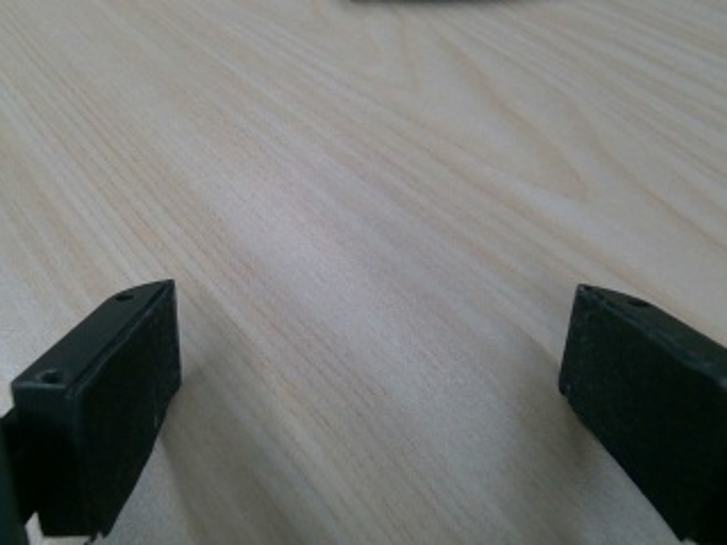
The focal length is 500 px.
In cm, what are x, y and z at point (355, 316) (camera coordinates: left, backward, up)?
(0.2, -11.2, -1.0)

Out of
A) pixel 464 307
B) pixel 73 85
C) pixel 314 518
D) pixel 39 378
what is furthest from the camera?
pixel 73 85

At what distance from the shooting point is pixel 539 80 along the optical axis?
153 mm

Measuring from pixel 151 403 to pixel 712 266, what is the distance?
0.128 metres

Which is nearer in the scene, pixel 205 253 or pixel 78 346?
pixel 78 346

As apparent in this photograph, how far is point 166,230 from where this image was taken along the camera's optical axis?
0.390ft

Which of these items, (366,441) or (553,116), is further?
(553,116)

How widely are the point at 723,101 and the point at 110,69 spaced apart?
0.183 m

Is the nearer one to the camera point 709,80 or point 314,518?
point 314,518

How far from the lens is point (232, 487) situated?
9.3cm

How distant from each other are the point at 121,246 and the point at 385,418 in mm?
74

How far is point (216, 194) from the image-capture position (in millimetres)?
125

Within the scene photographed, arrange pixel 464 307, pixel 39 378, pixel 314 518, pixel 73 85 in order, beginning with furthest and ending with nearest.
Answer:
pixel 73 85 → pixel 464 307 → pixel 314 518 → pixel 39 378

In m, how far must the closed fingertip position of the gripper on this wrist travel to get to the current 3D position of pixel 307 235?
0.022

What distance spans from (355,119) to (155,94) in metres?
0.060

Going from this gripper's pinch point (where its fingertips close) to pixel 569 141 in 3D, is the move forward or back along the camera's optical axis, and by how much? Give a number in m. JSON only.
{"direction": "forward", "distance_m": 0.029}

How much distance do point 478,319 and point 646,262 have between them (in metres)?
0.045

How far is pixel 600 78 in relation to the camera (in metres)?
0.155

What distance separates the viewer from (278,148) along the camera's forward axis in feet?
0.439

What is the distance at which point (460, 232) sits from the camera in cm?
12.5

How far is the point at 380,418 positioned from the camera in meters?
0.101

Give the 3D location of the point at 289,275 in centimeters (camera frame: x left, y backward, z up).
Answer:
(1.8, -11.5, -0.1)

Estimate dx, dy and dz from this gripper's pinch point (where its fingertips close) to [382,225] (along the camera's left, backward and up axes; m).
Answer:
(-0.005, -0.011, 0.018)

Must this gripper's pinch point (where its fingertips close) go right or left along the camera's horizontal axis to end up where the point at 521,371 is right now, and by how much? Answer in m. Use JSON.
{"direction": "right", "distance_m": 0.034}

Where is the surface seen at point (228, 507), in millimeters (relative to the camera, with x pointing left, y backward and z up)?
(26, -91, -44)

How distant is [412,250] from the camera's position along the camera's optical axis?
4.77 inches
